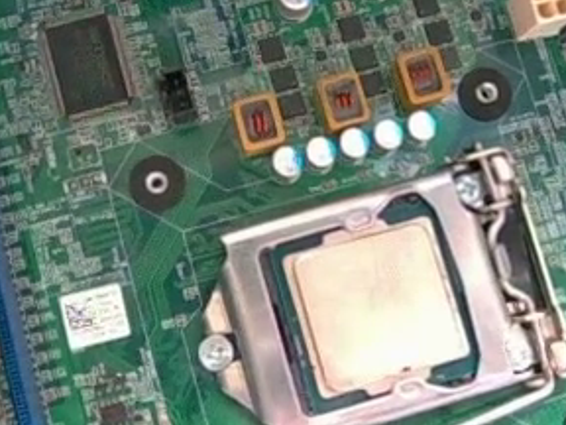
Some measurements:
Query: Is the cpu @ x=378, y=305 less than 100 millimetres out from the lens? (Y/N)
Result: N.
Query: How far is the point at x=386, y=109 from where the picture was taken (mm)?
Result: Estimated at 170 millimetres.
Query: The point at x=79, y=313 from the cpu @ x=378, y=305, distance (mm)?
Result: Straight line: 62 millimetres.
Query: What distance is the point at x=268, y=152 from the camera at (mm)?
Result: Roughly 168 millimetres.
Query: Camera distance of the point at x=79, y=313 (mm)?
Result: Depth: 163 millimetres.
